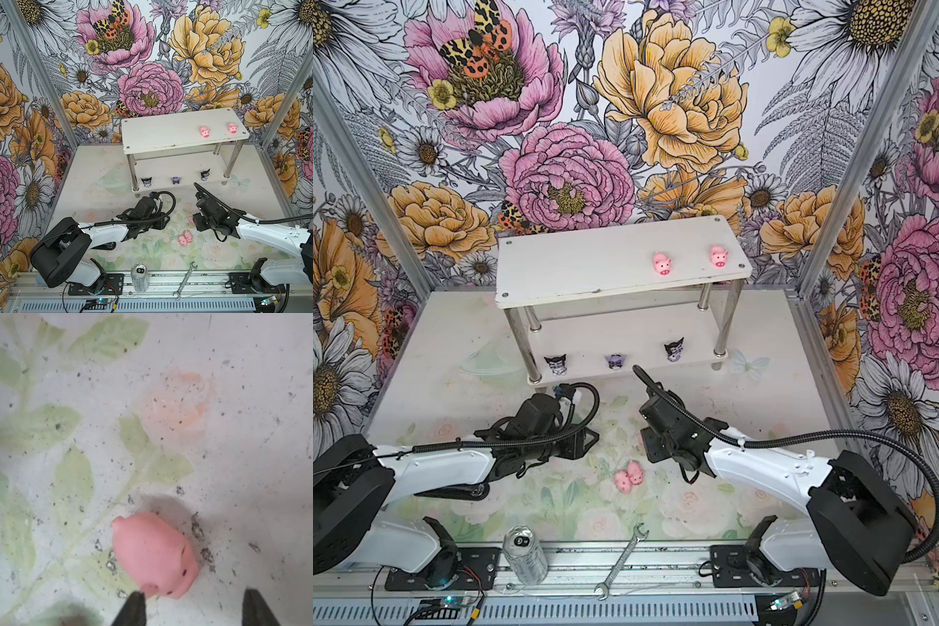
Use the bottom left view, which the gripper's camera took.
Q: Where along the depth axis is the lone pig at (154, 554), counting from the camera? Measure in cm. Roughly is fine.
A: roughly 13 centimeters
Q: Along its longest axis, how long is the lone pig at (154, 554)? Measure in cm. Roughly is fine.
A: roughly 5 centimeters
